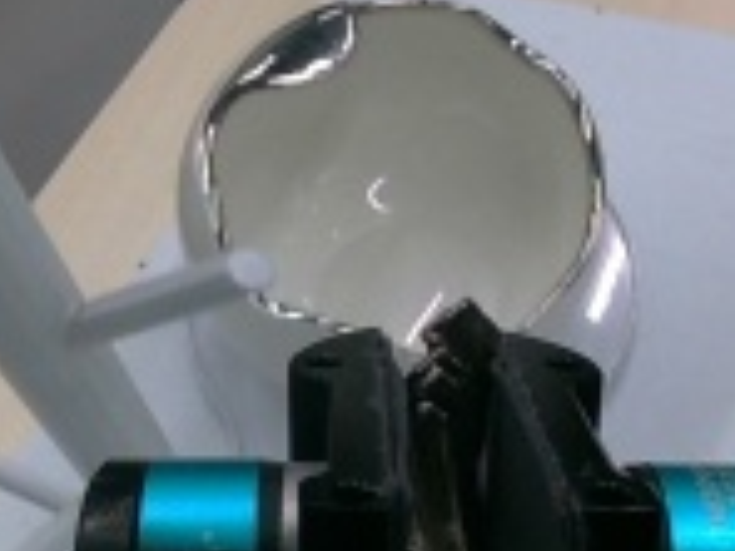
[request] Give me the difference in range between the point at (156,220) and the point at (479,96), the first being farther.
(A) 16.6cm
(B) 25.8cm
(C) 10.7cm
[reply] C
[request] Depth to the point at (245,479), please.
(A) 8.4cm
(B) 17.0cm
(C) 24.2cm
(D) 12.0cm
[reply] A
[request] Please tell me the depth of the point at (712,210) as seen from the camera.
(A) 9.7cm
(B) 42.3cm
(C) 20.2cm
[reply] B
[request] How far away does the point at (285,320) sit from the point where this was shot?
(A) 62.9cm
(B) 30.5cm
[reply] B
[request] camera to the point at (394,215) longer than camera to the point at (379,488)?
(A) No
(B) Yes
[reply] B
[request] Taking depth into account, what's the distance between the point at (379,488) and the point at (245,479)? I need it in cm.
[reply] 1.1cm
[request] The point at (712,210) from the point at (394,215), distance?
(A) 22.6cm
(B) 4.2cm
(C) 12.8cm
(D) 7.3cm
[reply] C
